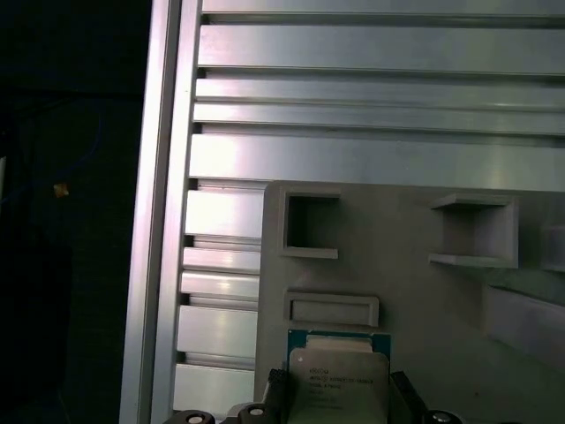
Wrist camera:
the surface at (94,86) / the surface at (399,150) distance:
107.6 centimetres
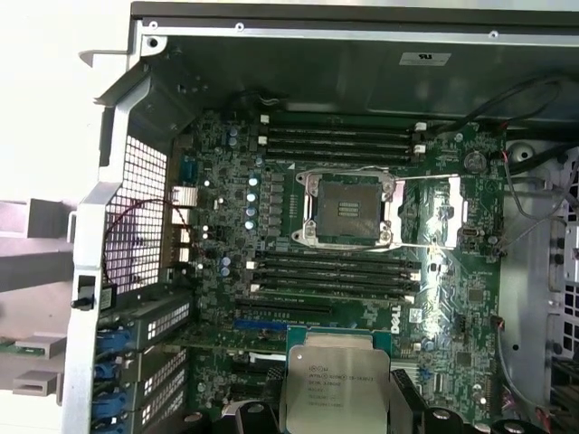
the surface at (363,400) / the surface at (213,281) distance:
22.8 centimetres
